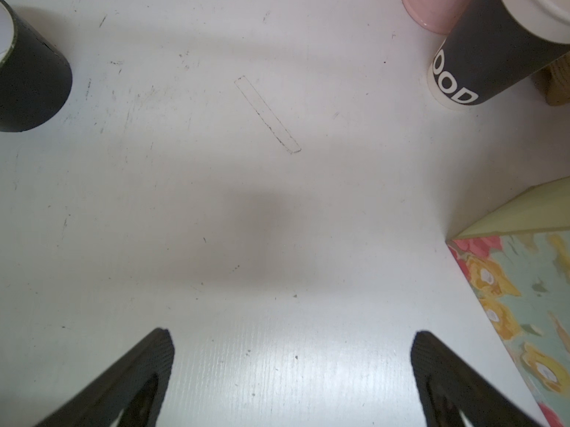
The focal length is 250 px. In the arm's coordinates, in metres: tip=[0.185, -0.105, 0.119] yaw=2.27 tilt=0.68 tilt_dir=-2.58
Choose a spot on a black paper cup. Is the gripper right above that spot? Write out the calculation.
Black paper cup: pixel (4, 72)
Going straight down, the gripper lands at: (275, 302)
Offset right in the image ≈ -0.197 m
Offset up in the image ≈ 0.157 m
Image right, in the arm's axes = (cos(yaw), sin(yaw)) = (cos(2.27), sin(2.27)) = (-0.644, 0.765)
Image up, in the arm's axes = (-sin(yaw), cos(yaw)) = (-0.765, -0.644)
Move = offset right * image right + offset up * image up = -0.197 * (-0.644, 0.765) + 0.157 * (-0.765, -0.644) = (0.007, -0.252) m
Target = tip + move = (0.185, -0.105) + (0.007, -0.252) = (0.192, -0.357) m
Length of the move = sqrt(0.007^2 + (-0.252)^2) = 0.252 m
Lined up (within 0.02 m)? 0.252 >= 0.02, so no
